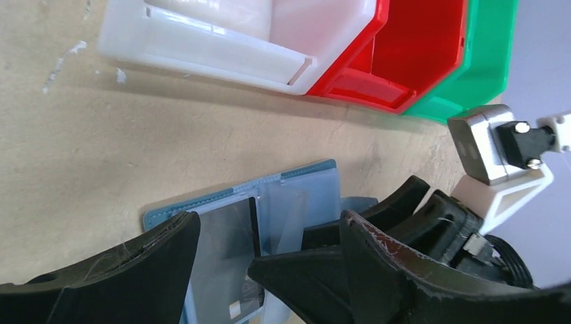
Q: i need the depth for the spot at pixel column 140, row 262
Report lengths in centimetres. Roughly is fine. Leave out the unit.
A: 9
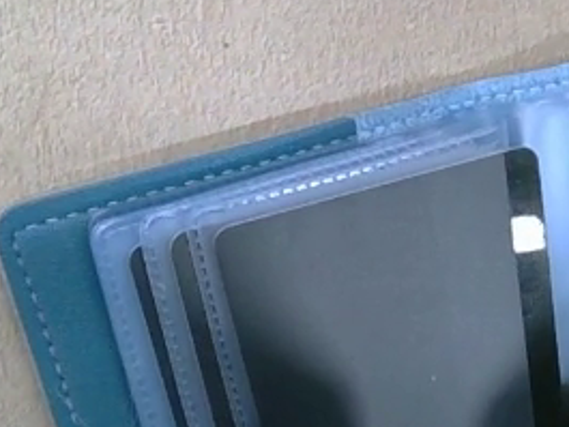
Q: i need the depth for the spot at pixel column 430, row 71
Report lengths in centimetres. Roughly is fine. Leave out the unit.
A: 16
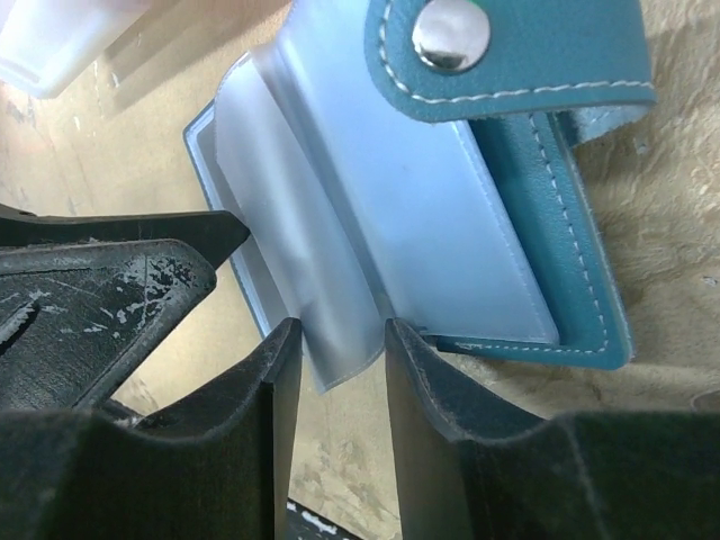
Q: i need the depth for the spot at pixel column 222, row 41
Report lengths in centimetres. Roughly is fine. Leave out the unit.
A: 17
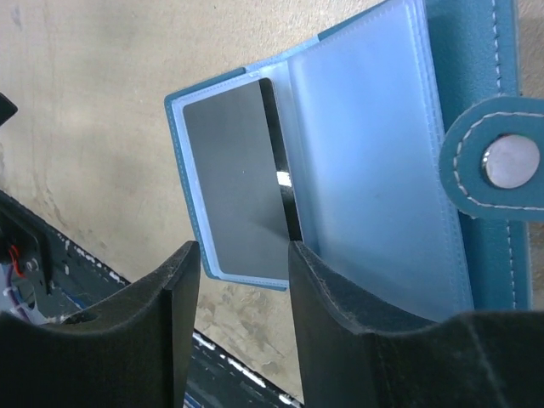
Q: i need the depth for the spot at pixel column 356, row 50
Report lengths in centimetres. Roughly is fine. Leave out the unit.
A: 10
